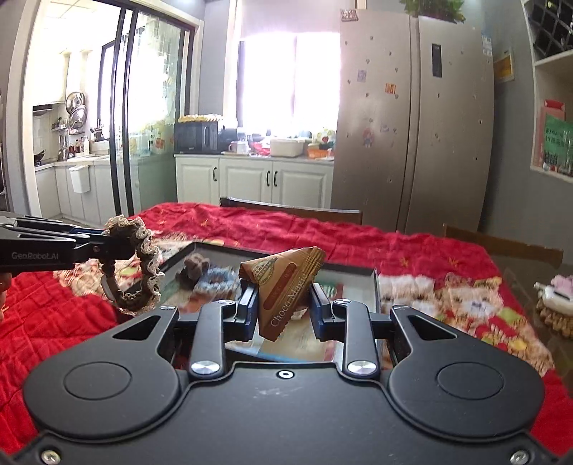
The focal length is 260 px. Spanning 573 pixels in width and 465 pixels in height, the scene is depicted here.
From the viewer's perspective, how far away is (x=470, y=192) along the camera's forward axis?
4.029ft

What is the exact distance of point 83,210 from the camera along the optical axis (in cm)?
252.1

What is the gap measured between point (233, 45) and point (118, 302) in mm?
2613

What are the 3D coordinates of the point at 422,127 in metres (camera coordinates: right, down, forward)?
(0.731, -0.517, 1.215)

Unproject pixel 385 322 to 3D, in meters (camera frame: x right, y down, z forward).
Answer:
(0.036, 0.035, 0.086)

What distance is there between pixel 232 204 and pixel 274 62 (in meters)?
1.873

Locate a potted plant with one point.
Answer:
[432, 9]

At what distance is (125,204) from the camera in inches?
72.19

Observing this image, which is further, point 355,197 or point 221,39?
point 221,39

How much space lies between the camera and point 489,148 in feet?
3.681

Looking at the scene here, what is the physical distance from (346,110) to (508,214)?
3.400 ft

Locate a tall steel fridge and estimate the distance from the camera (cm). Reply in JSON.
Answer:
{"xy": [412, 118], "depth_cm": 121.7}

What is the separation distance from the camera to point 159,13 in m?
1.513

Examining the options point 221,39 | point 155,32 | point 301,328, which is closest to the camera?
point 301,328

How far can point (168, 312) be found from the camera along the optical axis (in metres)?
0.081

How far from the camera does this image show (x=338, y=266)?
1.349ft

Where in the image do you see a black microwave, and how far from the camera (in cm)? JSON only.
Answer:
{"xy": [196, 136], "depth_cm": 203.3}

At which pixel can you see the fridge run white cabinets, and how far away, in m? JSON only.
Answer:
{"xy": [254, 179], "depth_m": 1.978}

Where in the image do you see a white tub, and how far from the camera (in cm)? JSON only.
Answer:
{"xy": [286, 147], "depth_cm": 194.2}

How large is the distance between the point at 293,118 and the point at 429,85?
4.268ft

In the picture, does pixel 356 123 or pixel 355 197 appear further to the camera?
pixel 355 197

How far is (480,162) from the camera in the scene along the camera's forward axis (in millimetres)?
1162
